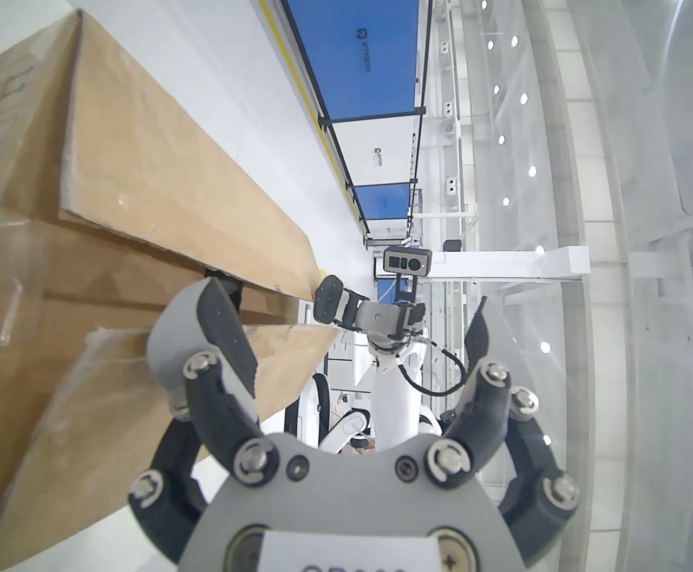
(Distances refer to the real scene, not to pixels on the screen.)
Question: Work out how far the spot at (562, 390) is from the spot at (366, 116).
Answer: 614 cm

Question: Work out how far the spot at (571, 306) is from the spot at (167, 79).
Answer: 650 cm

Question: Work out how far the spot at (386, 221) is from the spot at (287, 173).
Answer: 321 cm

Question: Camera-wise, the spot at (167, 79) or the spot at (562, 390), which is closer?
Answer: the spot at (167, 79)

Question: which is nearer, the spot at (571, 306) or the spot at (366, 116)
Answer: the spot at (366, 116)

